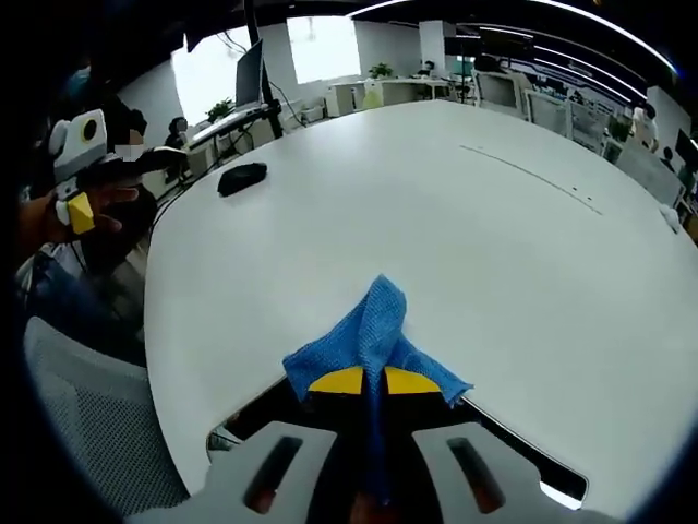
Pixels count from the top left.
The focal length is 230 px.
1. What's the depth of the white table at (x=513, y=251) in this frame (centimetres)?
18.0 cm
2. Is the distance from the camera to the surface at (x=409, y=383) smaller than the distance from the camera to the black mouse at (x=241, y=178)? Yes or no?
yes
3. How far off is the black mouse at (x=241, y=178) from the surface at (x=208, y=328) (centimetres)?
28.2 cm
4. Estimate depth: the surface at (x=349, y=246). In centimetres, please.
20.9 cm
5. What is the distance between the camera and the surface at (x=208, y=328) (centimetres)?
16.4 cm
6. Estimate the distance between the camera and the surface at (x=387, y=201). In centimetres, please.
25.3 cm
